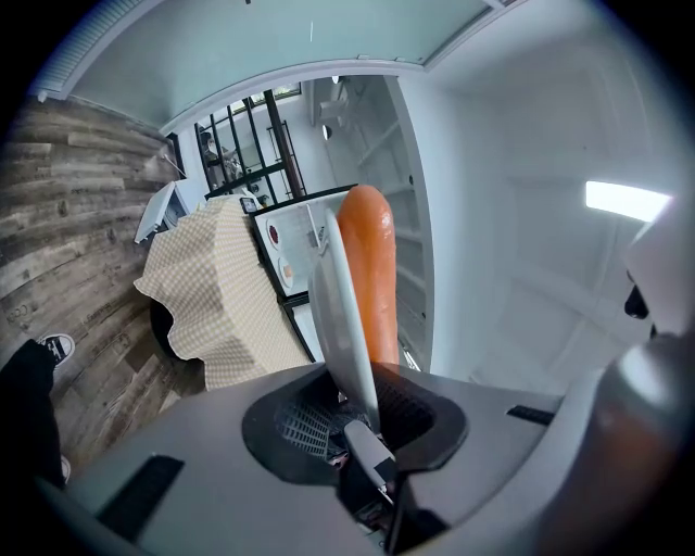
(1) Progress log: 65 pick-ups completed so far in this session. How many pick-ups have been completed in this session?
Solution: 65 pick-ups have been completed so far.
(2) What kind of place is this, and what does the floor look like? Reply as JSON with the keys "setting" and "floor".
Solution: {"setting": "indoor room", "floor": "grey-brown wood-look planks"}
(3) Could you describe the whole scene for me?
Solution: A wide fisheye view, turned on its side, shows an indoor room with pale walls and a wood-look floor. A smooth orange object like a carrot and a thin white plate-like object stand out just beyond the gripper. Behind them are a checked beige cloth, a dark-framed window or partition, and part of a person's dark shoe at the left.
(4) Camera distance of the plate located at 342,314, in metres? A rough figure will do.
Solution: about 0.08 meters
(5) Which object has the greater depth, the point at 223,301 or the carrot located at 369,272?
Solution: the point at 223,301
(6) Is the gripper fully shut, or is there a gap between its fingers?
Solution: Open, at least partly
